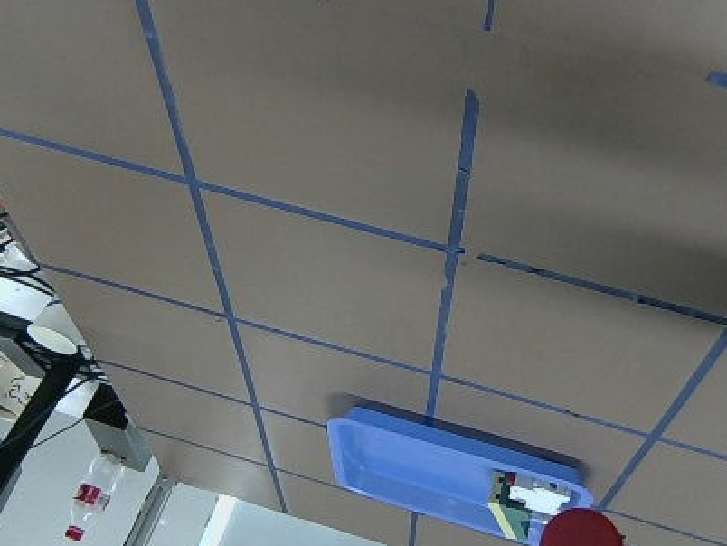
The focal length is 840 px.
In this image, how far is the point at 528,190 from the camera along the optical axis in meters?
0.62

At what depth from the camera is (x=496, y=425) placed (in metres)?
0.97

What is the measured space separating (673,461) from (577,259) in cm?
36.1

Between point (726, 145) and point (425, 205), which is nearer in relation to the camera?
point (726, 145)

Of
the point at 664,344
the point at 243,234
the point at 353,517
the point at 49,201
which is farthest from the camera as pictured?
the point at 353,517

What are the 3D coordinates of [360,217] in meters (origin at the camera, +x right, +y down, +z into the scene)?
(-0.002, -0.047, 0.718)

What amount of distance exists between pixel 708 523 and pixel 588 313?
1.467ft

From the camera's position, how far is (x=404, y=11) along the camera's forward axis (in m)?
0.52

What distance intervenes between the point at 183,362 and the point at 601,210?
0.66 meters

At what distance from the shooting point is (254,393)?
1118 millimetres

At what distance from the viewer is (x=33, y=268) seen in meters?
1.15

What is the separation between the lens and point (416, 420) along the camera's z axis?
102.2cm

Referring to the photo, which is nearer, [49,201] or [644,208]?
[644,208]

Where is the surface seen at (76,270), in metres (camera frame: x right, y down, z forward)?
(-0.326, -0.003, 0.977)

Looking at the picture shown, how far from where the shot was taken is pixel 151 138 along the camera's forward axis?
2.363 feet

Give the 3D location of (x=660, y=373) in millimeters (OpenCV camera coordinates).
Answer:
(275, 93, 766)

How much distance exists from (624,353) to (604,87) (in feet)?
1.04

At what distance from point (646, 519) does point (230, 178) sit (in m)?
0.70

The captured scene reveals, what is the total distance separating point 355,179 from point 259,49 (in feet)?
0.44

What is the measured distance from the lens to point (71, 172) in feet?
2.64

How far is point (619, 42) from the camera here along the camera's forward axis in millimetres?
490

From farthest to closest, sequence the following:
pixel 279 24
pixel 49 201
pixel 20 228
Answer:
pixel 20 228 > pixel 49 201 > pixel 279 24

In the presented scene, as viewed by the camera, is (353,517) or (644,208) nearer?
(644,208)
